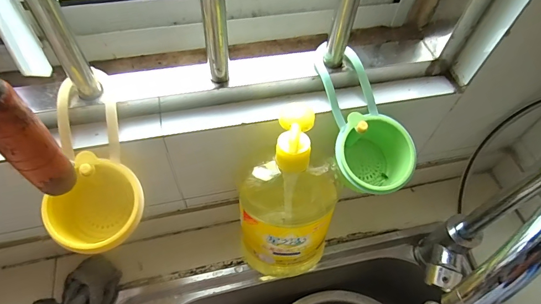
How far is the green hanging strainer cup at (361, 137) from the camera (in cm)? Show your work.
Edges: (348, 46), (385, 193)
Actual span ≈ 18.1 cm
Apparent span = √((385 − 348)² + (193 − 46)²) = 152 px
Focal length ≈ 350 px
Depth = focal length × actual span ÷ apparent span = 350 × 18.1 ÷ 152 = 41.7 cm
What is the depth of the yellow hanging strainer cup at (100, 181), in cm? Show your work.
Edges: (104, 73), (79, 253)
Actual span ≈ 18.3 cm
Apparent span = √((104 − 79)² + (253 − 73)²) = 182 px
Depth = focal length × actual span ÷ apparent span = 350 × 18.3 ÷ 182 = 35.2 cm
